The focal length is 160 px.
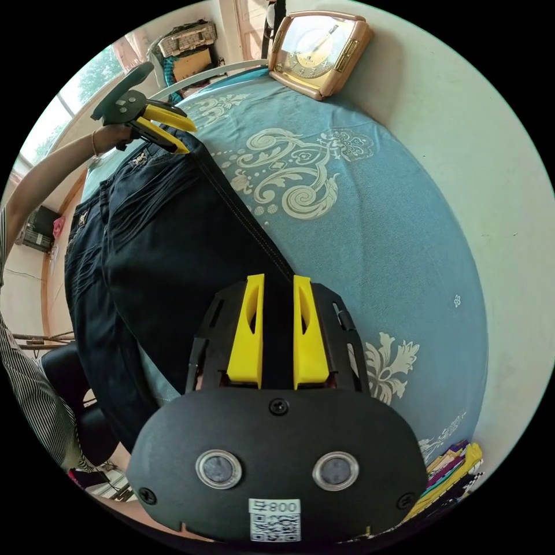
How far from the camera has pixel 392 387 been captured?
0.632 feet

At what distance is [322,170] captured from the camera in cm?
24.3

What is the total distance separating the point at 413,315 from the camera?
20.6 centimetres

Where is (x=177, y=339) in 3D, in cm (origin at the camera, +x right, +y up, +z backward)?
(-15.1, -8.2, -20.6)

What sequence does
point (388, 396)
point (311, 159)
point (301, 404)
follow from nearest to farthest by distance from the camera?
point (301, 404) < point (388, 396) < point (311, 159)

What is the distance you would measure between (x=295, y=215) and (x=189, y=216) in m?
0.166

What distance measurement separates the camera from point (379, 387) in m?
0.194

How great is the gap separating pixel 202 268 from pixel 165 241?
8.9cm

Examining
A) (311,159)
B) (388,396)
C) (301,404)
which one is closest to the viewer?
(301,404)

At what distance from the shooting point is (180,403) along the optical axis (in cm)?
4.2

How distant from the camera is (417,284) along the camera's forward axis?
211 mm

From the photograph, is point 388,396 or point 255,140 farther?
point 255,140

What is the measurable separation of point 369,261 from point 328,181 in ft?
0.495

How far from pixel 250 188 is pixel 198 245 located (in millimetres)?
127

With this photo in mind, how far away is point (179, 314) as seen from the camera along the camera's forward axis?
20.9 cm

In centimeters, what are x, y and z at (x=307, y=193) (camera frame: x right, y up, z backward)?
(4.6, 14.4, -23.8)

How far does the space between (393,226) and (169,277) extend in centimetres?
36.9

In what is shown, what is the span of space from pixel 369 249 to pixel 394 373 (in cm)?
20.1

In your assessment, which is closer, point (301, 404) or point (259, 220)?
point (301, 404)

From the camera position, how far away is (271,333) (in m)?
0.205

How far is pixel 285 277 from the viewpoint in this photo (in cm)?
21.6

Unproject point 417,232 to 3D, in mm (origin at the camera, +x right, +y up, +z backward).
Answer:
(249, 92, -222)

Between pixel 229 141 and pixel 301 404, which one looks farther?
pixel 229 141
